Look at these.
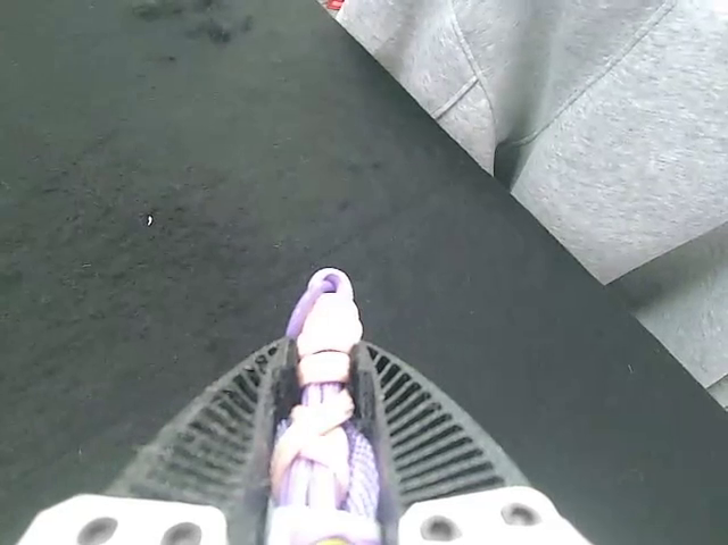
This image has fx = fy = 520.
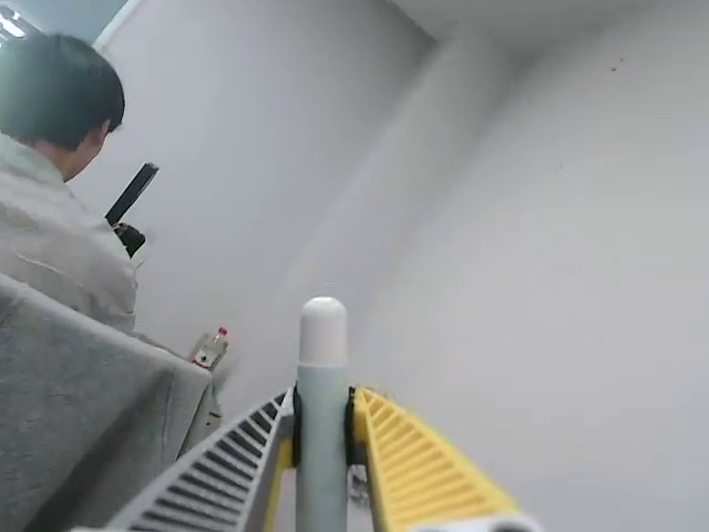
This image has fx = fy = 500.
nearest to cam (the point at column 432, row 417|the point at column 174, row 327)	The point at column 432, row 417
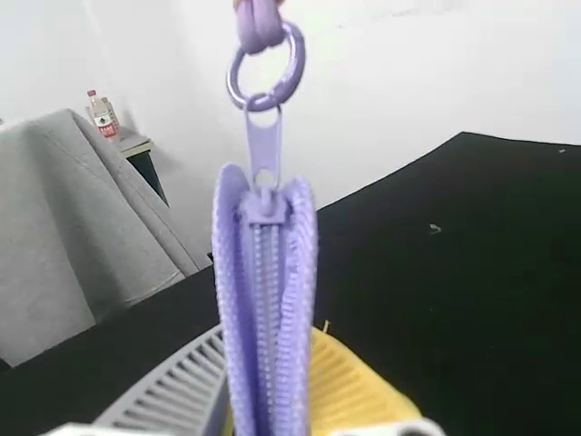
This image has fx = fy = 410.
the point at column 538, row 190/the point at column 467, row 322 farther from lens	The point at column 538, row 190
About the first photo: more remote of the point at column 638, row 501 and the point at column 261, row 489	The point at column 638, row 501
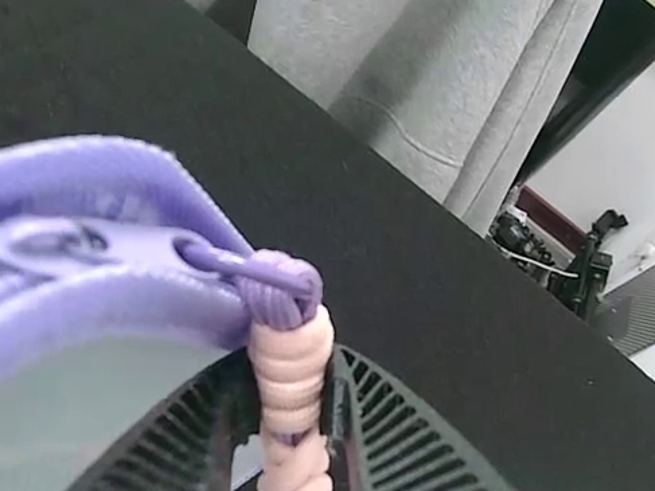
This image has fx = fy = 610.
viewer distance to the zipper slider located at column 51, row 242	0.101 meters
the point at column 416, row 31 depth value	0.639 meters
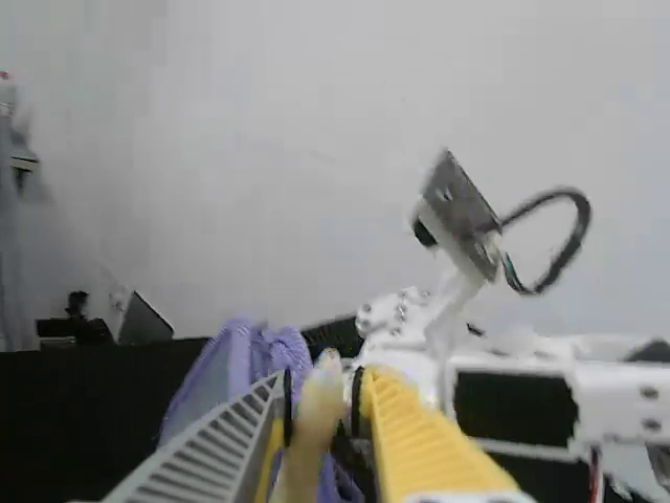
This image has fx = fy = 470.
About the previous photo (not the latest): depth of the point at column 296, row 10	0.618 meters
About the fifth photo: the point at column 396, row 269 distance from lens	0.876 meters
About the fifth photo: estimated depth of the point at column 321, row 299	1.007 meters
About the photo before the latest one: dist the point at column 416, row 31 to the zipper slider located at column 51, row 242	0.597 meters
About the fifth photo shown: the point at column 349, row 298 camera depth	0.954 meters
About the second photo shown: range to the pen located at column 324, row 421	0.125 meters
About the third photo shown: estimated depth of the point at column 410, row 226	0.472 meters
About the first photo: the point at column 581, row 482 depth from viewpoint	0.333 meters
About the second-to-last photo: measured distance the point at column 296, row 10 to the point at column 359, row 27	0.066 meters
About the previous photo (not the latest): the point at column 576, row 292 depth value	1.423 meters
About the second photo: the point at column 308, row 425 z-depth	0.125 meters
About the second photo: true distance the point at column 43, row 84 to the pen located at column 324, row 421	0.718 meters
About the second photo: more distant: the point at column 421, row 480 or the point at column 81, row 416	The point at column 81, row 416
